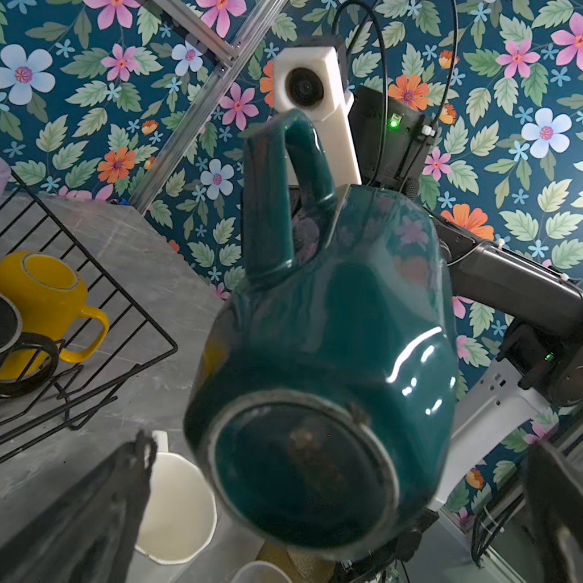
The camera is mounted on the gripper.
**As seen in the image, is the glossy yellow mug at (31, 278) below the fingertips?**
No.

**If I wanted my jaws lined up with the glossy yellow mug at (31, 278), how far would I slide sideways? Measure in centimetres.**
27.9 centimetres to the left, more or less.

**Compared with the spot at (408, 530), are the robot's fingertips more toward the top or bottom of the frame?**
The robot's fingertips are nearer the top of the frame than the spot at (408, 530).

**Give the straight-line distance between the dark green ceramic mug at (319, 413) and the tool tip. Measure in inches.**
The fingertips are 0.8 inches from the dark green ceramic mug at (319, 413).

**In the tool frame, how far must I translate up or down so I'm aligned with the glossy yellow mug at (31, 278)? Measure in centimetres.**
For the arm to point straight at the glossy yellow mug at (31, 278), its up/down shift in the tool frame is 9.5 centimetres down.

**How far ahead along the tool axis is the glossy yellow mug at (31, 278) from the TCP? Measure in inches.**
9.6 inches or so.

